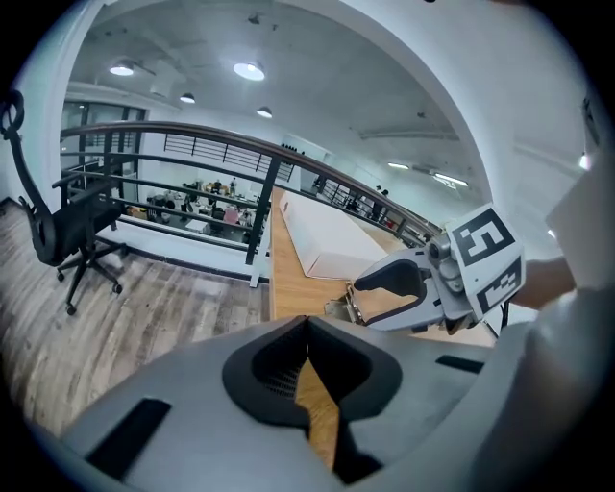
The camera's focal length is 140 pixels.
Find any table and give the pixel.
(x=289, y=288)

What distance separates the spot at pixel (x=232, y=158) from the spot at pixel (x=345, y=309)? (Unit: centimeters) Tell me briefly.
About 679.2 centimetres.

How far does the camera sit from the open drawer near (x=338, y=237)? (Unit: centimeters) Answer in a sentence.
No open drawer in view, so I can't say.

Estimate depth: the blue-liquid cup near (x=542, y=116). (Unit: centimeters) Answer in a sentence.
I don't see the blue-liquid cup anywhere in the frame.

